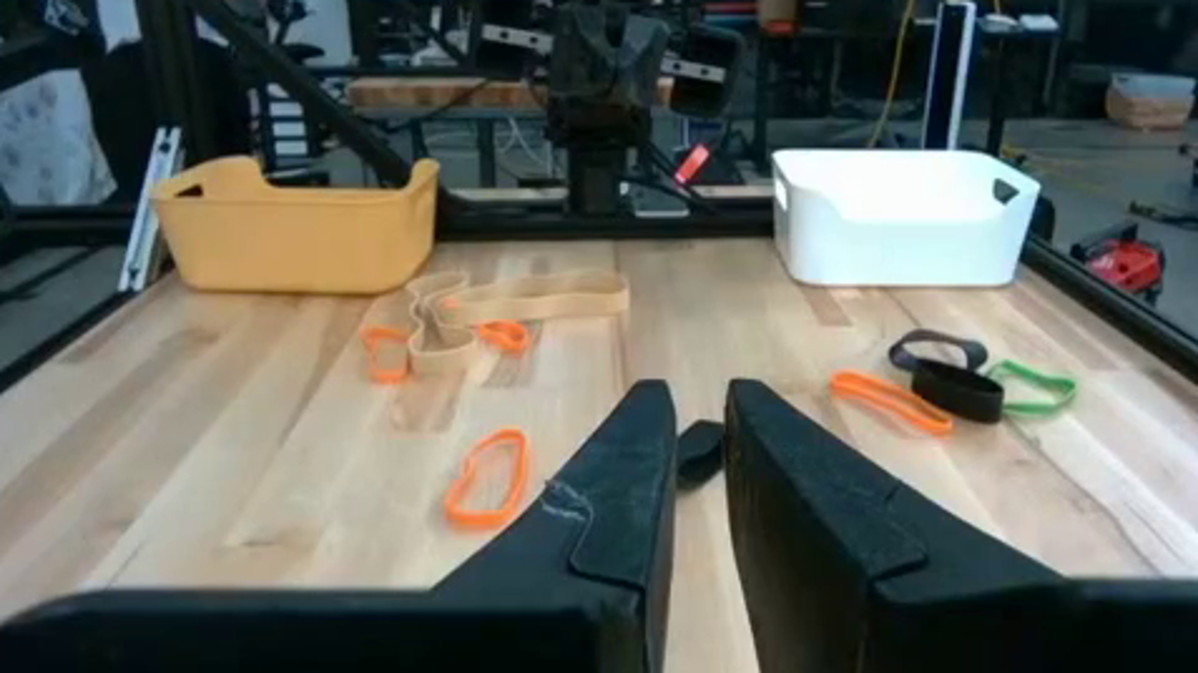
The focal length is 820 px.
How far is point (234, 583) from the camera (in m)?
0.334
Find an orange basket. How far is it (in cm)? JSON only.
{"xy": [257, 237], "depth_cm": 60.6}
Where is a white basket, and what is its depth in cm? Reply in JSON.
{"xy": [900, 239], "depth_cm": 62.8}
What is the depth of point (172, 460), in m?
0.418
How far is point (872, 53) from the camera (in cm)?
396.9
